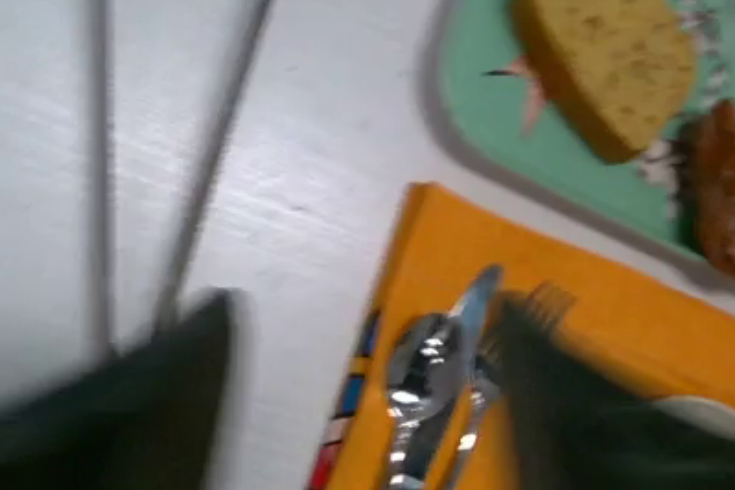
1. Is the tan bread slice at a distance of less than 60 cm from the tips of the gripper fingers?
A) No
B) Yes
B) Yes
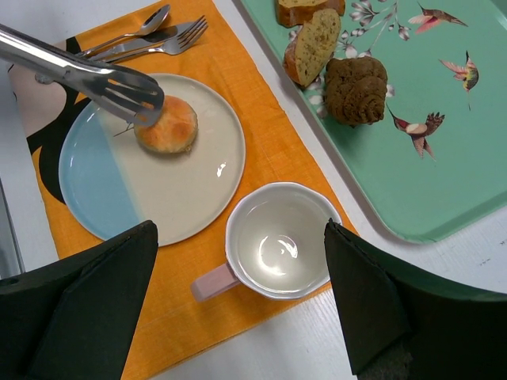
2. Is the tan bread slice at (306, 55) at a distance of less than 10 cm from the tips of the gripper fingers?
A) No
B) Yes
A) No
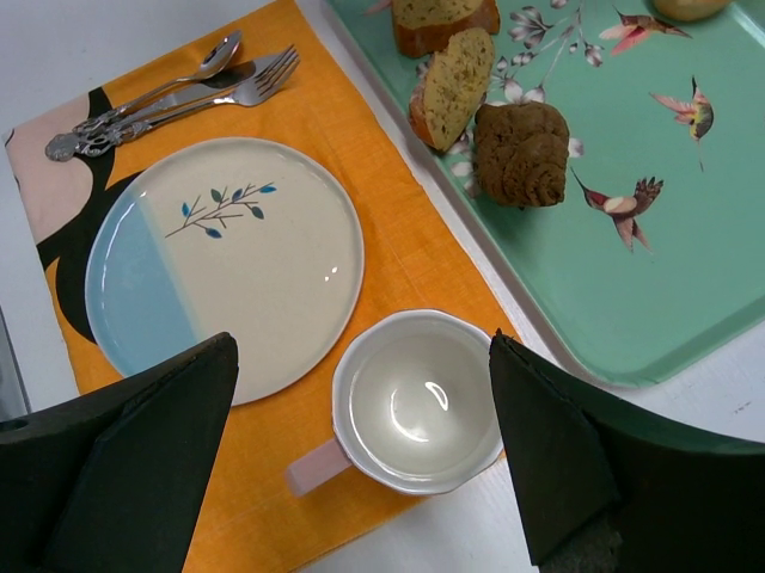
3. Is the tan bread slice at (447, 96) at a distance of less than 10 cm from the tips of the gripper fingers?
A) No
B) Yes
A) No
